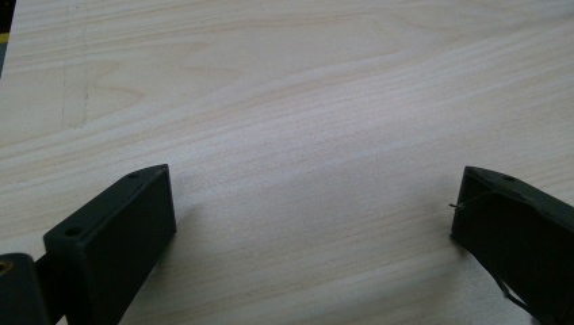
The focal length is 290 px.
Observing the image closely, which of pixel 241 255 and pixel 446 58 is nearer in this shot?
pixel 241 255

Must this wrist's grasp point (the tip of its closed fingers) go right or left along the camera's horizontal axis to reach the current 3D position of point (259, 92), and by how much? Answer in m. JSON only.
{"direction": "left", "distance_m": 0.021}

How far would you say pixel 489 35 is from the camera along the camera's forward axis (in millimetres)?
140

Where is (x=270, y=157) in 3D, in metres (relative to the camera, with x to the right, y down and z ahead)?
(-0.006, -0.002, 0.111)

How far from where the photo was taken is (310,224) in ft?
0.330

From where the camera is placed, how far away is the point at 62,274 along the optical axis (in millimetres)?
52

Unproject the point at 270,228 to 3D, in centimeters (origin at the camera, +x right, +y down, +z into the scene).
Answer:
(-0.6, 2.2, 10.0)

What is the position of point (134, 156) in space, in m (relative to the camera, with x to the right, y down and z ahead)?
(-0.059, -0.002, 0.112)

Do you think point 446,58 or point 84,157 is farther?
point 446,58

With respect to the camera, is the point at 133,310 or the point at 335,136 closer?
the point at 133,310

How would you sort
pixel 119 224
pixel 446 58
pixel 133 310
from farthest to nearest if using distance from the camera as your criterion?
pixel 446 58 → pixel 133 310 → pixel 119 224

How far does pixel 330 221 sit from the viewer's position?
101mm

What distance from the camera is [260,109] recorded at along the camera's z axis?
12.1cm

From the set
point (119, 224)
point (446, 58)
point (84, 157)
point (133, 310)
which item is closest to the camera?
point (119, 224)

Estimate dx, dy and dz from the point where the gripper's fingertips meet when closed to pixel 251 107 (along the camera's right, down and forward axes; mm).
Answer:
(-24, -30, 8)

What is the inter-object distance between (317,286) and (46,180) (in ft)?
0.346

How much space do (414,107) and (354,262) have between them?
0.068 metres

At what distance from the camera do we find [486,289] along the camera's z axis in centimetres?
9.1

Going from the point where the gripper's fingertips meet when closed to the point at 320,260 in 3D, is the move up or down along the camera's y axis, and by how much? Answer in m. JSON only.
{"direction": "down", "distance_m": 0.024}

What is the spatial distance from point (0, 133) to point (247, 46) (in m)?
0.107

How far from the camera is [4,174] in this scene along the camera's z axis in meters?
0.110

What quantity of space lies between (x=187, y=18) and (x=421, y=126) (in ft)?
0.403

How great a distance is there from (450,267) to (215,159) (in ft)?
0.291

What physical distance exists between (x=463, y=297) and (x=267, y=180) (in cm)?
7.3

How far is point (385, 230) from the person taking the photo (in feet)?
0.326

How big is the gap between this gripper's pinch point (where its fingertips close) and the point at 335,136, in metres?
0.020

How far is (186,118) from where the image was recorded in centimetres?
11.9
